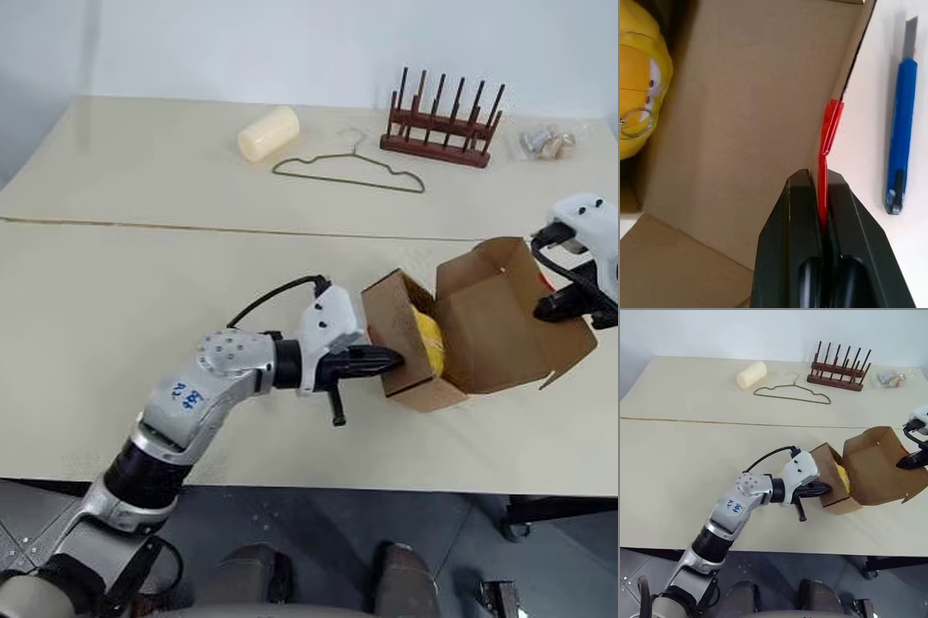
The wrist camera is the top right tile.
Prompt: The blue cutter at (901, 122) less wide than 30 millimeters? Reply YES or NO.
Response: YES

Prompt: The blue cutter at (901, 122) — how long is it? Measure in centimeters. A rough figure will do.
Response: Maybe 16 centimeters.

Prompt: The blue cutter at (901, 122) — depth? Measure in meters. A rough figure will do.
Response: Approximately 0.20 meters.

